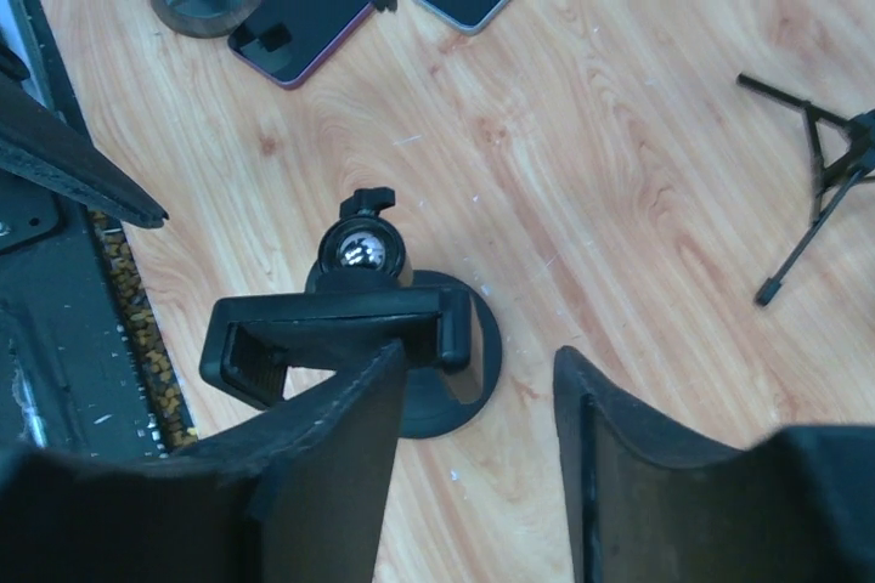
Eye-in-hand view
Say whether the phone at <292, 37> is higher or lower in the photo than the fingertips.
In the photo, the phone at <292, 37> appears higher than the fingertips.
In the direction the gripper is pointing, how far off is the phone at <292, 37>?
About 13.2 inches, forward only.
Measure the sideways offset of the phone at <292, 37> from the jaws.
6.2 inches left.
